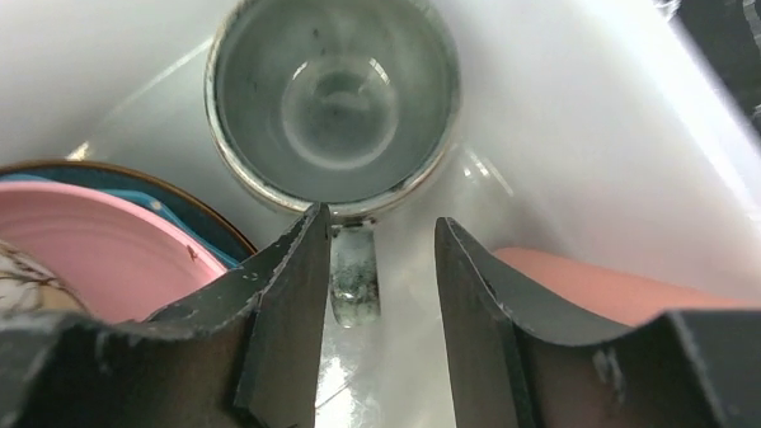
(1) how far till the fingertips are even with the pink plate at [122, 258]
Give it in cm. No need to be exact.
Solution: 2cm
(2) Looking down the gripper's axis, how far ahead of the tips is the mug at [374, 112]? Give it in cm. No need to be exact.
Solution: 7cm
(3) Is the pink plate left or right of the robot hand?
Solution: left
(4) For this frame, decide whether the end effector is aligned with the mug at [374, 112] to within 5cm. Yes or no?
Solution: yes
